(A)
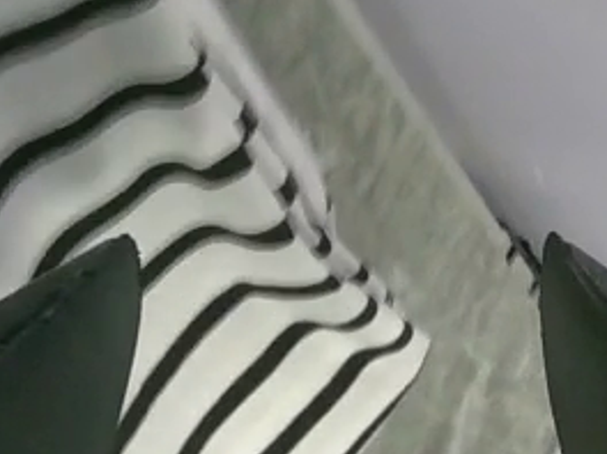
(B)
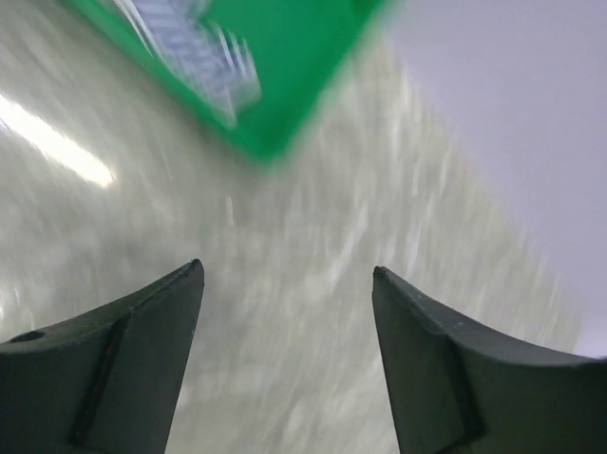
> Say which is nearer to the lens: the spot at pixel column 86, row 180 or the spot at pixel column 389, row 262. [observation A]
The spot at pixel column 86, row 180
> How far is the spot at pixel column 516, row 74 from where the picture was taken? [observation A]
~25.7 cm
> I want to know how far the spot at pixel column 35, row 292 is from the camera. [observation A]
~12.1 cm
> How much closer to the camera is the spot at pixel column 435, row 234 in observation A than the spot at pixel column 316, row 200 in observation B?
13.1 cm
